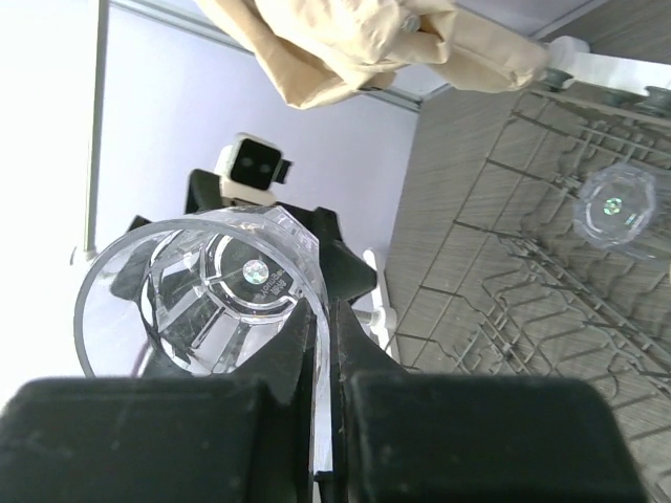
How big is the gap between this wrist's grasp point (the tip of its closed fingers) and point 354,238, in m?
0.799

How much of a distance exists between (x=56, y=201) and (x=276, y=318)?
2.595 ft

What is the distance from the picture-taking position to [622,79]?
1.351 feet

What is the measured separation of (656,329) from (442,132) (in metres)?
0.522

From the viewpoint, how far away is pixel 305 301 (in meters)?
0.137

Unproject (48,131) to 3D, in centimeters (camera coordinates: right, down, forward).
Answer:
(-52.4, -23.3, 75.9)

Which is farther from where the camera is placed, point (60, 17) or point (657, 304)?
point (60, 17)

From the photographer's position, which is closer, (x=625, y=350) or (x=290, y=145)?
(x=625, y=350)

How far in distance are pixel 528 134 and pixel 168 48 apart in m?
0.680

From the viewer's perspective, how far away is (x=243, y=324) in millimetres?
172

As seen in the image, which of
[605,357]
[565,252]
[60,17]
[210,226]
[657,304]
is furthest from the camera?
[60,17]

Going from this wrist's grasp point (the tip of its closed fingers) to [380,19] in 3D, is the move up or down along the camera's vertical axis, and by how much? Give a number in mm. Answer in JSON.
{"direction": "up", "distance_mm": 160}

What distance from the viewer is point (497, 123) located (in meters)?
0.624

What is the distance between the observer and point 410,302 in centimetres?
73.3

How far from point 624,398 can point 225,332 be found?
377 mm

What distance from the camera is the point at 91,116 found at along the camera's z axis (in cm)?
48.6

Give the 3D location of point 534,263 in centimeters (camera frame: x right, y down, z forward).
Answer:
(24.9, 0.9, 50.0)

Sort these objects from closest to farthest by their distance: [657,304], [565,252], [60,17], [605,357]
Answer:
[657,304]
[605,357]
[565,252]
[60,17]

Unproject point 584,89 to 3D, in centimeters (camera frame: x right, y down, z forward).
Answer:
(30.0, -19.7, 48.0)

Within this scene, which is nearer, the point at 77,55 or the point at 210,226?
the point at 210,226

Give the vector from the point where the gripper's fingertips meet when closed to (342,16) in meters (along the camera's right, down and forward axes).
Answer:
(0.010, -0.168, 0.106)

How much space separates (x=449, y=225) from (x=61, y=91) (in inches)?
29.45

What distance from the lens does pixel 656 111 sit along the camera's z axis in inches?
15.10

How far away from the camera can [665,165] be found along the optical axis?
37.5 centimetres

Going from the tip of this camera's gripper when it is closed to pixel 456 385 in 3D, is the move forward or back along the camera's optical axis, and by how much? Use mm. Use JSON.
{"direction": "back", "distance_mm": 116}

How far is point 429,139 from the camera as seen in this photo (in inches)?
32.36

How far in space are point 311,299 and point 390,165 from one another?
2.840 feet
